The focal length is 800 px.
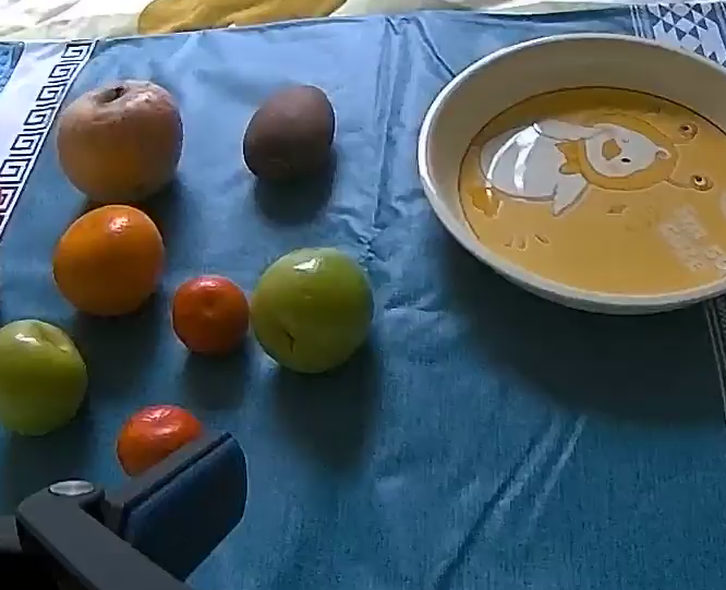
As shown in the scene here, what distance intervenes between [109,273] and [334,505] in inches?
6.00

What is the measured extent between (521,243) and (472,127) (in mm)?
83

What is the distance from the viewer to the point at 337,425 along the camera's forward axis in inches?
13.60

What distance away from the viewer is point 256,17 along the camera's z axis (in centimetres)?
87.6

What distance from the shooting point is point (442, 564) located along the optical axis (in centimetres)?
30.2

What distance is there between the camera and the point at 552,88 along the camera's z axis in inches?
17.70

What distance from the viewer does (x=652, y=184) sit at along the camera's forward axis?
0.402m

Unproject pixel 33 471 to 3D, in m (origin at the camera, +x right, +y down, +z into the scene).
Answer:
(-0.156, 0.082, 0.352)

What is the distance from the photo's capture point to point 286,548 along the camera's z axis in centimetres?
31.4

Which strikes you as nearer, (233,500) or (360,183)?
(233,500)

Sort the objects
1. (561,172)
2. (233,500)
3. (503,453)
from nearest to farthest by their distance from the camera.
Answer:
(233,500) → (503,453) → (561,172)

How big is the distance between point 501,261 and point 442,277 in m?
0.045

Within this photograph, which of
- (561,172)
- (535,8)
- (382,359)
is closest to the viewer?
(382,359)

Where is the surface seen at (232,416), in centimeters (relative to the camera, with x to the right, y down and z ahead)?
(-5.9, 5.3, 35.7)

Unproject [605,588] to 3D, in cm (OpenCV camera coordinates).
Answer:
(8.9, 11.3, 28.6)

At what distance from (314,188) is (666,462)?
0.764 ft

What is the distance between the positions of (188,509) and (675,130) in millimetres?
388

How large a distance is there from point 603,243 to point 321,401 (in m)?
0.155

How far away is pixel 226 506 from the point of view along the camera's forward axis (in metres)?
0.127

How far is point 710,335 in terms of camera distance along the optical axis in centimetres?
34.7

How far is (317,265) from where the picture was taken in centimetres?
34.4

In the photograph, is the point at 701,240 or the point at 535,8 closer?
the point at 701,240

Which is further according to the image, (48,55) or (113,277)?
(48,55)
